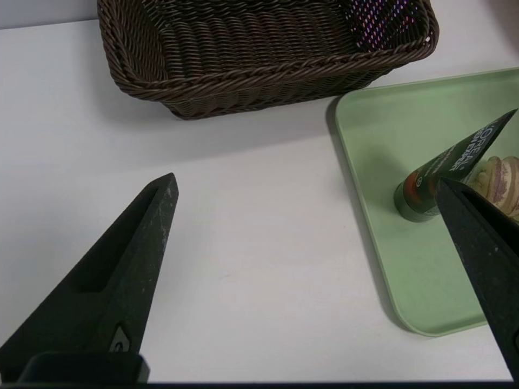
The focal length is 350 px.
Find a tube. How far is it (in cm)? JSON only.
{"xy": [451, 167], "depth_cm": 26.9}
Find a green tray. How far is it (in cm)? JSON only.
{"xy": [420, 292], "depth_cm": 33.1}
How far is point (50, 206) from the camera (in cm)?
34.1
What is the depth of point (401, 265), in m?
0.340
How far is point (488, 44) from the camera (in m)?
0.452
